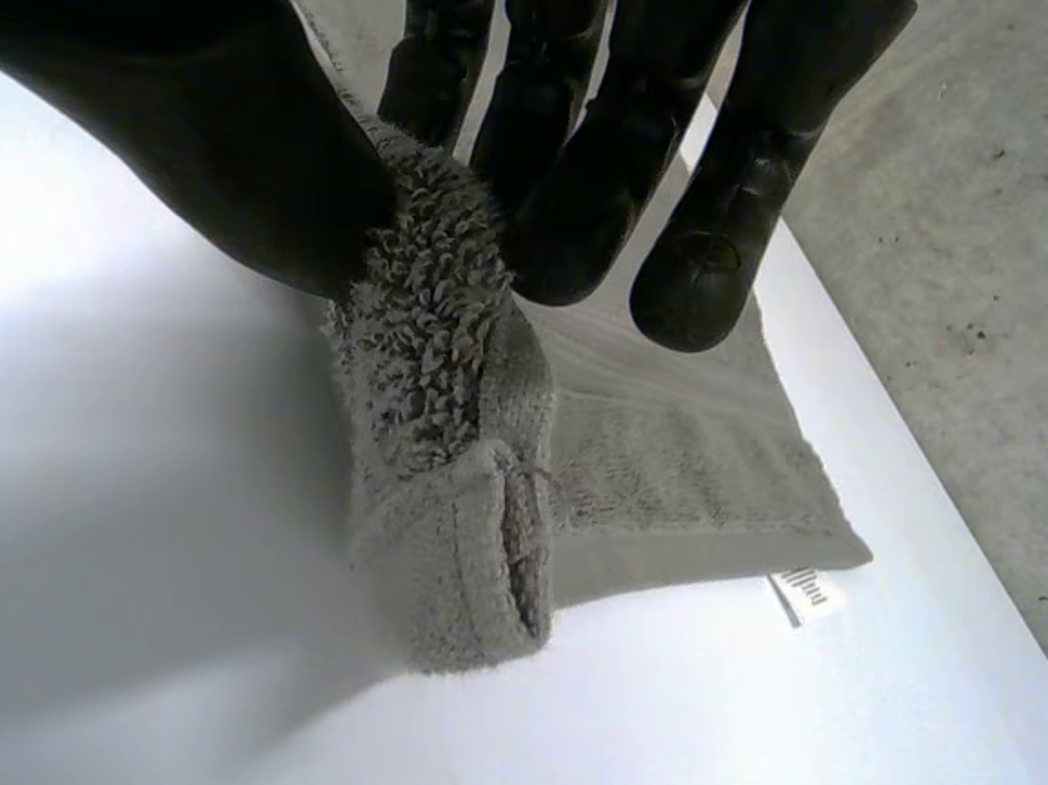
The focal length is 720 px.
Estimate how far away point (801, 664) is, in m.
0.294
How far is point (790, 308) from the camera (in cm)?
51.9
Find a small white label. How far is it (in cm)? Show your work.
Position in the image: (807, 593)
Endpoints: (798, 570), (822, 617)
Size in pixels = √((822 − 798)² + (617 − 570)²) = 53 px
True size ≈ 2.4 cm
Depth = focal length × true size ÷ size in pixels = 720 × 2.4 ÷ 53 = 32.6 cm
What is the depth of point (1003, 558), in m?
0.531
